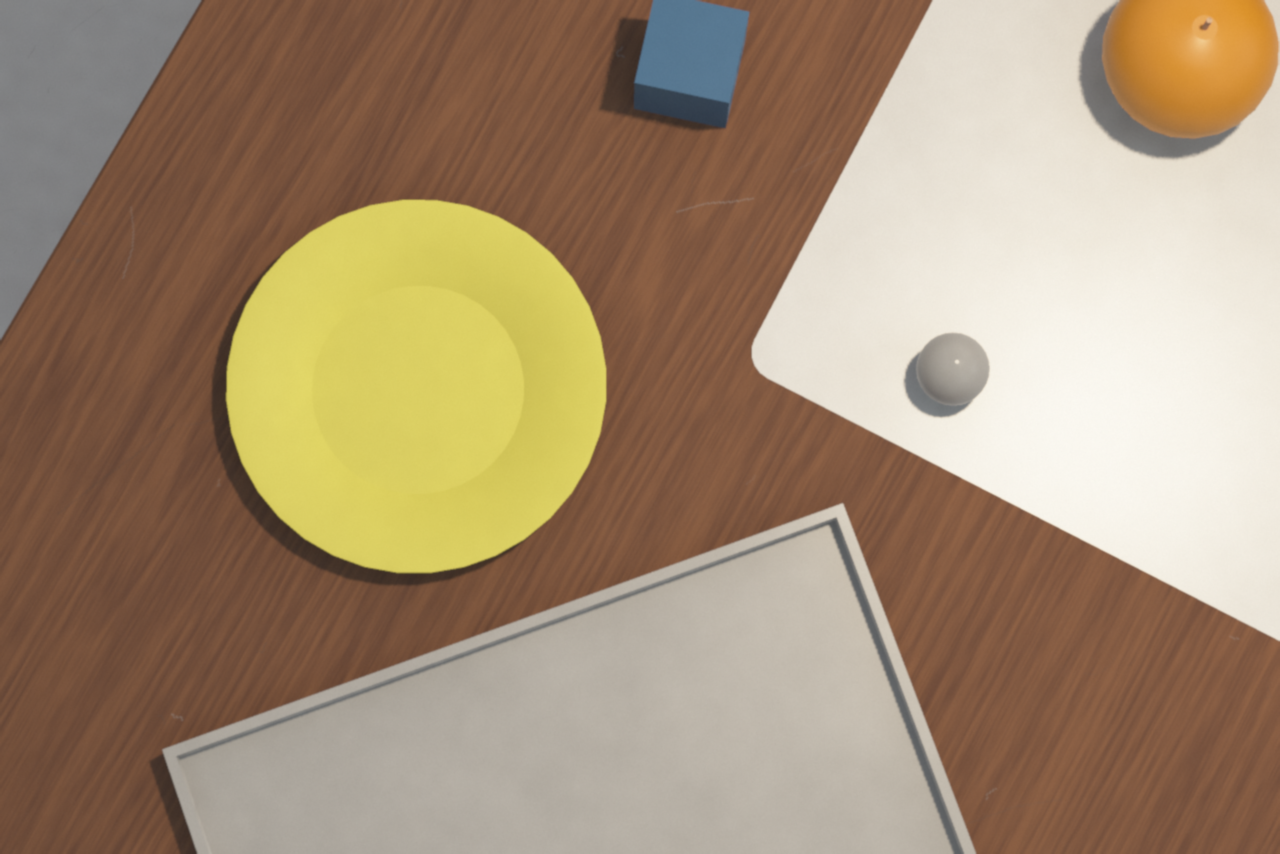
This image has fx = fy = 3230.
> how far the spot at (x=349, y=451) from the cube at (x=690, y=60)
(A) 12 centimeters (B) 22 centimeters
B
> From the camera's point of view, is the cube at (x=690, y=60) more than 200 centimeters away?
(A) Yes (B) No
B
> Work out how far the plate at (x=416, y=386) is from the camera's viewpoint.
(A) 88 centimeters (B) 138 centimeters (C) 35 centimeters (D) 55 centimeters
B
> Estimate how far from the lens the spot at (x=449, y=707) is.
(A) 395 centimeters (B) 673 centimeters (C) 136 centimeters (D) 232 centimeters
C
> Tell me how far into the scene the ball at (x=953, y=368) sits, measured from the camera.
(A) 228 centimeters (B) 644 centimeters (C) 383 centimeters (D) 136 centimeters
D
> distance from the plate at (x=416, y=386) to the ball at (x=953, y=368)?
(A) 117 centimeters (B) 39 centimeters (C) 23 centimeters (D) 68 centimeters
C
> Find out if the spot at (x=409, y=373) is farther than 76 centimeters from the camera
(A) Yes (B) No
A
